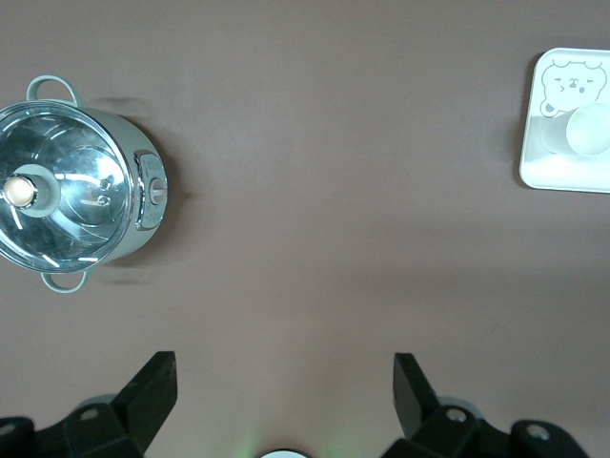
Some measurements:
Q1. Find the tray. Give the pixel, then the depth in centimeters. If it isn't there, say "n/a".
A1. (x=563, y=176), 61 cm

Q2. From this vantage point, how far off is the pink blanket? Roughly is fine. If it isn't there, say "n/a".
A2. n/a

